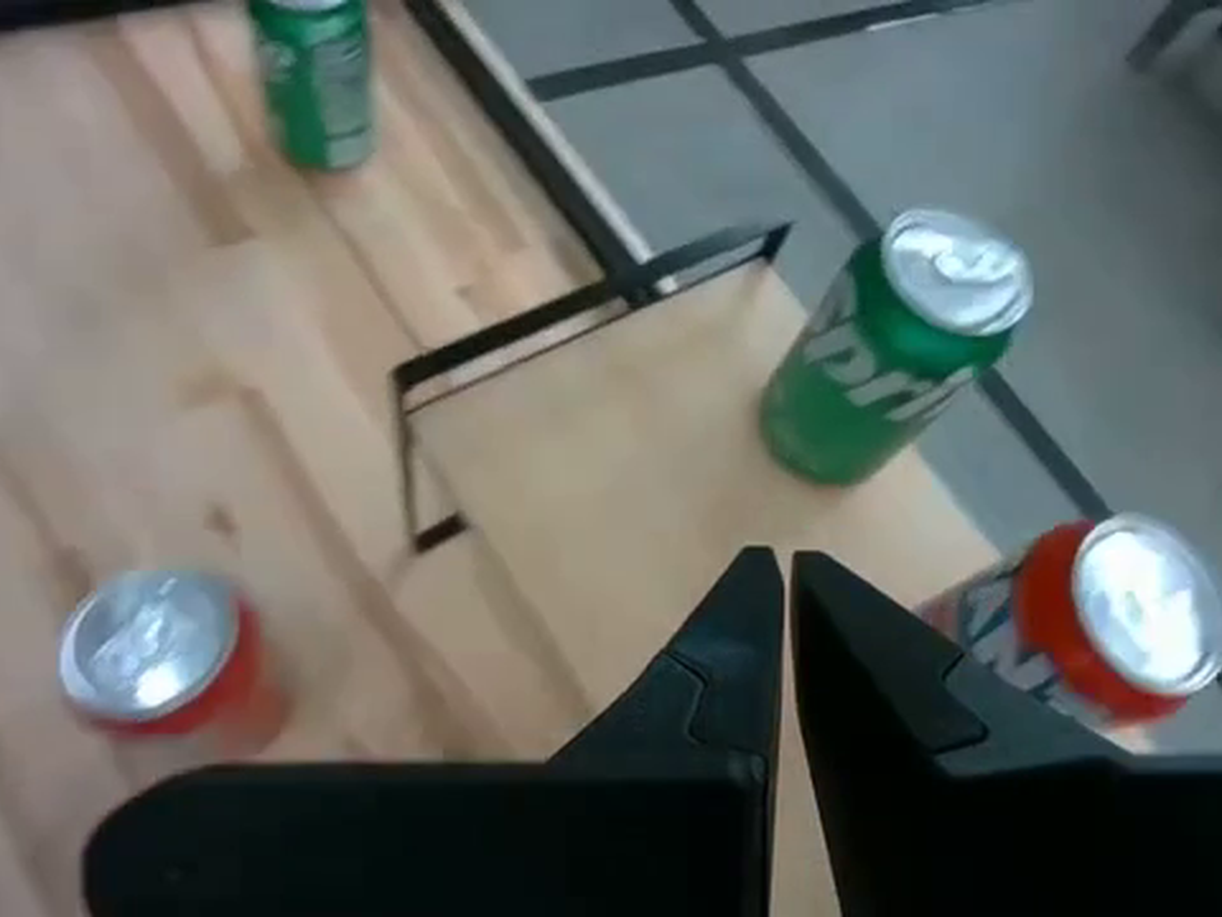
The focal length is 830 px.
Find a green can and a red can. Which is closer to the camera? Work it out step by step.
Green can: at (927, 296), depth ≈ 28.1 cm
Red can: at (1093, 620), depth ≈ 24.2 cm
Compare the depths: 24.2 < 28.1
Closer: red can
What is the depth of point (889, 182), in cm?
202.8
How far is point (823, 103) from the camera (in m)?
2.09
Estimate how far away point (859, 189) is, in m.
1.98
